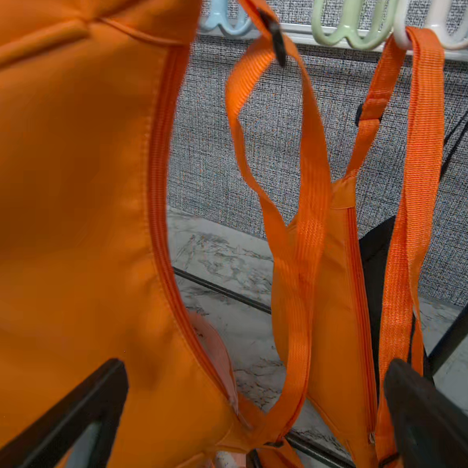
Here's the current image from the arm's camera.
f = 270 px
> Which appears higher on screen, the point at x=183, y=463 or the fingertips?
The fingertips
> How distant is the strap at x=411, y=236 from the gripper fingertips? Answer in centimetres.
Roughly 17.9 cm
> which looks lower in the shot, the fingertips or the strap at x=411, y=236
The fingertips
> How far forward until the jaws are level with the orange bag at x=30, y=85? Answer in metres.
Roughly 0.033 m
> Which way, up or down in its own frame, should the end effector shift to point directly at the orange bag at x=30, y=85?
Up
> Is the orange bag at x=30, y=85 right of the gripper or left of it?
Left
